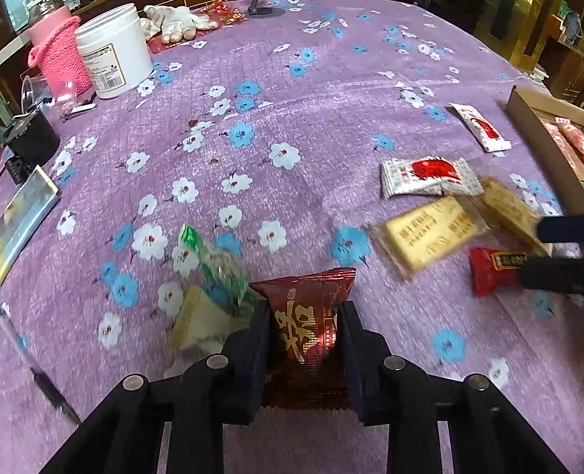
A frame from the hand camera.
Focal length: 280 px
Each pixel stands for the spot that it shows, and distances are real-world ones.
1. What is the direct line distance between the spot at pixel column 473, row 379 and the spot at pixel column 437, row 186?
Straight line: 0.146 m.
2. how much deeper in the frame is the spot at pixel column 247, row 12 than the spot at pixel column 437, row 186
Around 0.230 m, I think.
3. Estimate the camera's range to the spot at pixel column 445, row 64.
Looks like 0.311 m.
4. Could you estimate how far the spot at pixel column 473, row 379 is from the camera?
Looks like 0.062 m.
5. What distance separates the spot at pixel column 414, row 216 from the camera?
Maybe 0.169 m.
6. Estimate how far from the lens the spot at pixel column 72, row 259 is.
0.163 m or so.
